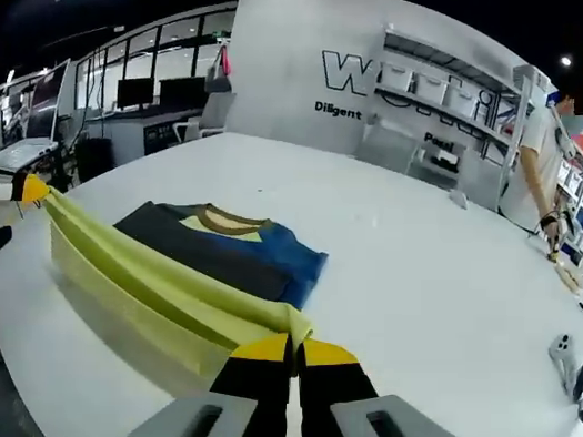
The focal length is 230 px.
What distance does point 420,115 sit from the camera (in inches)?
85.20

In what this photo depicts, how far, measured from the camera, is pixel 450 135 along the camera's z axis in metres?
2.136

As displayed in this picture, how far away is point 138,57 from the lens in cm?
306.7

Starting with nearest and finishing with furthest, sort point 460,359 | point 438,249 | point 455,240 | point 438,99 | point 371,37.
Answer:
point 460,359
point 438,249
point 455,240
point 438,99
point 371,37

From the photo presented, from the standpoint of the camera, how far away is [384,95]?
7.169ft

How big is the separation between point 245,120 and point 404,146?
73.35 inches

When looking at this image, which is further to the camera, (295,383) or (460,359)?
(460,359)

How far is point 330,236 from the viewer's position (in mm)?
413

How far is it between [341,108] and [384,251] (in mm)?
2416

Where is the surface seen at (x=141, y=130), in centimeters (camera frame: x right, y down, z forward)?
(-136.1, -82.5, 171.5)

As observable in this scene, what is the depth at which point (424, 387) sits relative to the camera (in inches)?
6.89

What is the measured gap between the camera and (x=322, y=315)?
0.847ft

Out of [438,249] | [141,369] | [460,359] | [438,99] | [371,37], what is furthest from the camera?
[371,37]

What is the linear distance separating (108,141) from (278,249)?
100.28 inches

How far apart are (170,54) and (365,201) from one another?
14.415 feet

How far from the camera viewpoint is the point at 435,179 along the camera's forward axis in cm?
210.9

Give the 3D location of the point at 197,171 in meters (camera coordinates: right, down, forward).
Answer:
(-0.258, -0.132, 0.599)

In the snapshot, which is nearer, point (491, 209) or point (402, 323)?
point (402, 323)

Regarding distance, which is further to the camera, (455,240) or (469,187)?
(469,187)

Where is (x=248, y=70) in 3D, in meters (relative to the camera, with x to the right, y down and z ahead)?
(-0.510, -1.772, 2.359)

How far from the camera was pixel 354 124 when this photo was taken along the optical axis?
95.85 inches

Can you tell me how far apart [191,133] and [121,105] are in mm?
1089

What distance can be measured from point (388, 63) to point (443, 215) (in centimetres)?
171.6
